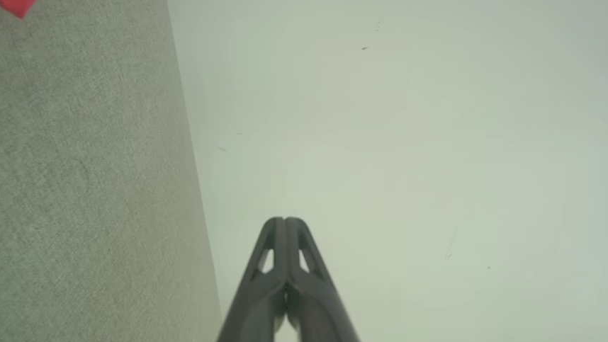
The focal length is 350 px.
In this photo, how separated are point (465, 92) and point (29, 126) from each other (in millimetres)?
533

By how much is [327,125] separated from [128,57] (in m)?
0.340

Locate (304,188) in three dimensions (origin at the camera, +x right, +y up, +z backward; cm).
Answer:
(0.1, -3.1, -59.5)

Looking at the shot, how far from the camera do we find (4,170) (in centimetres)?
13.9

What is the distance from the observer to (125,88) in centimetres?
25.0

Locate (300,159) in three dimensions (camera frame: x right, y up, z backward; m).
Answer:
(-0.005, 0.018, -0.576)

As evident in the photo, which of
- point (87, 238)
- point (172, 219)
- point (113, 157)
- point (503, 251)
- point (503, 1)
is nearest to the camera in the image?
point (87, 238)

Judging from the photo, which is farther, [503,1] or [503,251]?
[503,251]

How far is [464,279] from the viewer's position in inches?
26.18

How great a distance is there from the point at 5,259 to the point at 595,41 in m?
0.676

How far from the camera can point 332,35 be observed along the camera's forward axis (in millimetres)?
514

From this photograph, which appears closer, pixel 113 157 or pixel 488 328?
pixel 113 157

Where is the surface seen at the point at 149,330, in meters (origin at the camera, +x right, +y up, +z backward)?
(-0.135, -0.140, -0.278)

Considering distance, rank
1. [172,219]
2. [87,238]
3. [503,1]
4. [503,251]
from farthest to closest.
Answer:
[503,251]
[503,1]
[172,219]
[87,238]

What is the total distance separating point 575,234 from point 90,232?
73.8 cm

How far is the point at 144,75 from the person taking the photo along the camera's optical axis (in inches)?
11.29

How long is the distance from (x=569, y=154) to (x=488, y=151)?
12.2cm

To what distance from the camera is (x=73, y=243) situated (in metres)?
0.181

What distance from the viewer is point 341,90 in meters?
0.537

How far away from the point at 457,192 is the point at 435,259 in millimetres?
138

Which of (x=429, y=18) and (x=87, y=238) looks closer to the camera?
(x=87, y=238)

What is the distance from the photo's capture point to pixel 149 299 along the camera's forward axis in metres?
0.279

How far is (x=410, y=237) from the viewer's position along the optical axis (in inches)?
24.94
